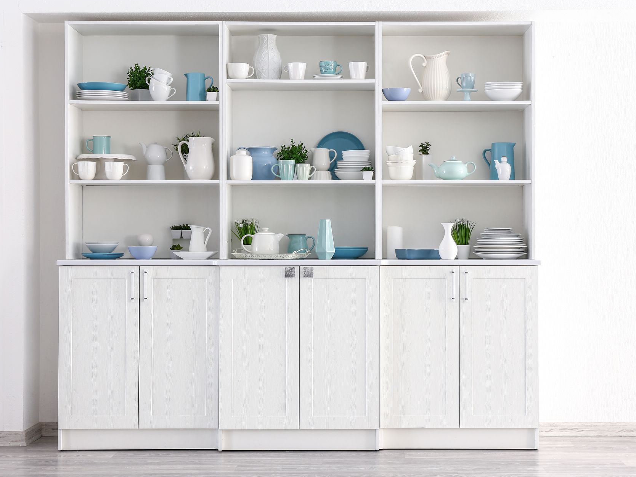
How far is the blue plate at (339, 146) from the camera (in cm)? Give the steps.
Endpoints: (362, 143), (332, 178)
Actual size: about 27.5 cm
Size in pixels = sqrt((362 - 332)^2 + (178 - 143)^2) = 46 px
Focal length: about 580 px
Distance = focal length * actual size / size in pixels = 580 * 27.5 / 46 = 346.7 cm
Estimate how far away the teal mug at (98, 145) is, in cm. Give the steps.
Endpoints: (85, 144), (110, 144)
Actual size: about 14.1 cm
Size in pixels = 110 - 85 = 25 px
Distance = focal length * actual size / size in pixels = 580 * 14.1 / 25 = 327.1 cm
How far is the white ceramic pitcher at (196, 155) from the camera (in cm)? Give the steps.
Endpoints: (196, 137), (196, 180)
Actual size: about 24.2 cm
Size in pixels = 180 - 137 = 43 px
Distance = focal length * actual size / size in pixels = 580 * 24.2 / 43 = 326.4 cm
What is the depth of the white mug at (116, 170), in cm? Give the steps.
Endpoints: (104, 169), (129, 169)
Actual size: about 13.6 cm
Size in pixels = 129 - 104 = 25 px
Distance = focal length * actual size / size in pixels = 580 * 13.6 / 25 = 315.5 cm
